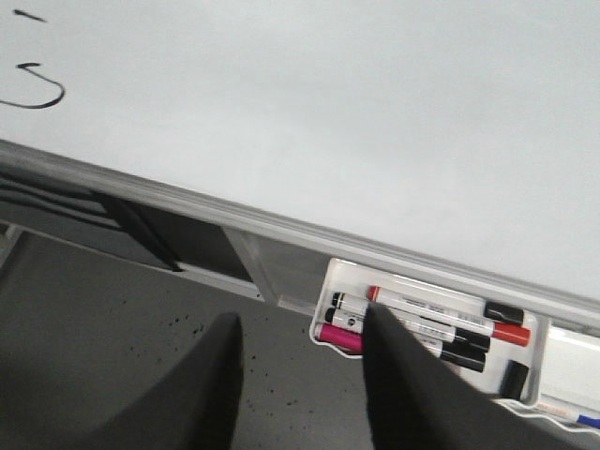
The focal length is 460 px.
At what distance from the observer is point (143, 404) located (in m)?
0.07

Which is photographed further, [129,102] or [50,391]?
[50,391]

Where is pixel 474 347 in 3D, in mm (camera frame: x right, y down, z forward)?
(150, 116, 405)

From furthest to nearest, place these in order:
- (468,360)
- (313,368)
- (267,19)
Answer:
(313,368) → (468,360) → (267,19)

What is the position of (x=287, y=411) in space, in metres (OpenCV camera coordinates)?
(-0.037, 0.437, 1.029)

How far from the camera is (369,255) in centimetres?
29.1

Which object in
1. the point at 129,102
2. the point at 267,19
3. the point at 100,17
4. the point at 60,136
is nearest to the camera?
the point at 267,19

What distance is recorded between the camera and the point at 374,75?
233mm

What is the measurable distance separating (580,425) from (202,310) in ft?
2.89

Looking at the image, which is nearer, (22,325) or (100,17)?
(100,17)

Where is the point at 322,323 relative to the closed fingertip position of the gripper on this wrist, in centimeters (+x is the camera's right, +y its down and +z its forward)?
(1.6, 6.9, 30.7)

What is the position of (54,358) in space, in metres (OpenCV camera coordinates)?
(-0.595, 0.343, 1.107)

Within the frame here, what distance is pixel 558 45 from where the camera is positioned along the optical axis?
200 millimetres

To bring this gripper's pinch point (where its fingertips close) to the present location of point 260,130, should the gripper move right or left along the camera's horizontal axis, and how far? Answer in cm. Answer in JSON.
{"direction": "left", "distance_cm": 2.7}

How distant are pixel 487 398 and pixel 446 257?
0.21 m

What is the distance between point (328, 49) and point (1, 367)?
1.23 m

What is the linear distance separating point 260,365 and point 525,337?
2.538 ft

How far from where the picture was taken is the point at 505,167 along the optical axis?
0.779ft

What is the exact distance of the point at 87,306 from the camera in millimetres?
1155

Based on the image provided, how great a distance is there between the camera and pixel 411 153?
9.81 inches

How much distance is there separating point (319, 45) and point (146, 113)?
0.12 m

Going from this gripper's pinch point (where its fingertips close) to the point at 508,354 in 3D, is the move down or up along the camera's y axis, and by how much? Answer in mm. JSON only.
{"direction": "down", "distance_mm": 91}

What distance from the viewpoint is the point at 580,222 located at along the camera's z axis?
24.1 cm

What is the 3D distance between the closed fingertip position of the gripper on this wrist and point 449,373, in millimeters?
44

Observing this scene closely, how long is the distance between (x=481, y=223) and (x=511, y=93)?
7.4 cm

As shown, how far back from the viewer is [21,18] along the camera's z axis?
282 millimetres

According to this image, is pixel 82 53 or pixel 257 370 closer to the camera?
pixel 82 53
